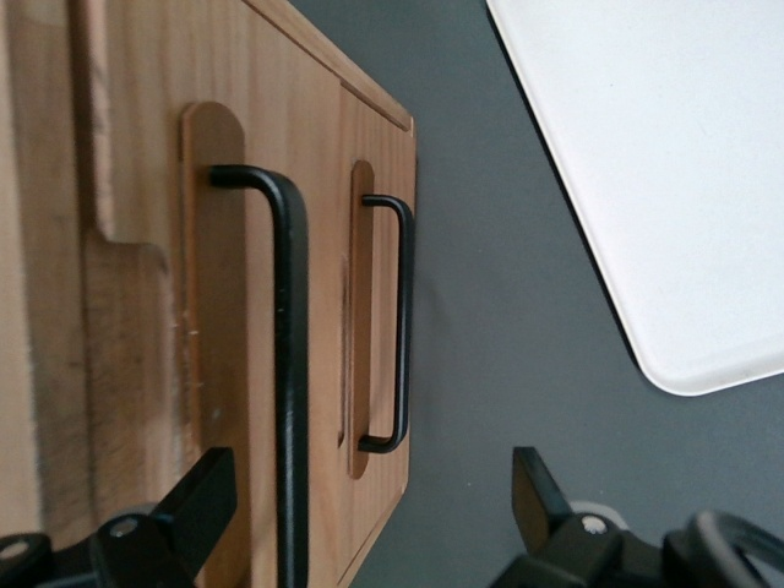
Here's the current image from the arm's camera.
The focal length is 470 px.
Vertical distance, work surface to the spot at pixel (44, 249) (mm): 331
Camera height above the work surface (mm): 411
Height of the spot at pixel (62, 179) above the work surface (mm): 325
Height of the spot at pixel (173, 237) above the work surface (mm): 295
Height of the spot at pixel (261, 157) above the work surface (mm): 245
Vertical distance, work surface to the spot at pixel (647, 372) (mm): 0
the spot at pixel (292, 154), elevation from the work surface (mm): 219
